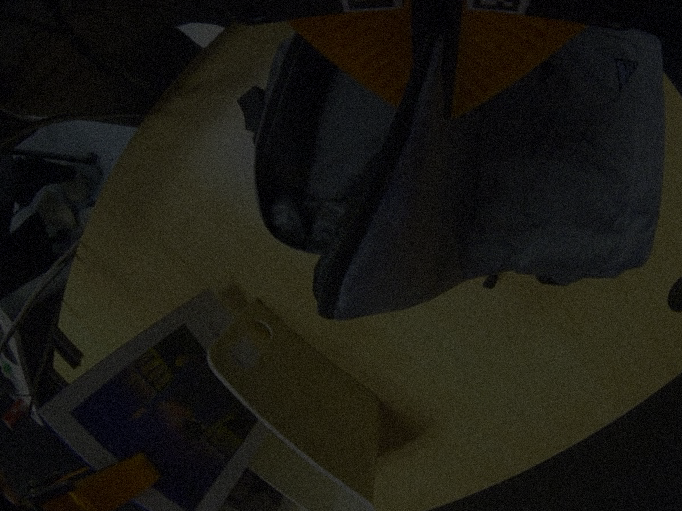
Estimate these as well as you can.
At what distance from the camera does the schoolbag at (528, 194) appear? 30.0 centimetres
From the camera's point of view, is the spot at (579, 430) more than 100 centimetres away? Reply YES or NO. NO
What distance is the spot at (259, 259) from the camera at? 41.5 centimetres
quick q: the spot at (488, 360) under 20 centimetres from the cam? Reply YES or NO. NO
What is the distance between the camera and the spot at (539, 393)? 40.6 centimetres
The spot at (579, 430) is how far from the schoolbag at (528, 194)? 43.9 centimetres
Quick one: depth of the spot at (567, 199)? 29.1 centimetres
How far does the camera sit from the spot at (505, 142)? 28.9 centimetres
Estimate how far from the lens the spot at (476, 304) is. 37.9 centimetres
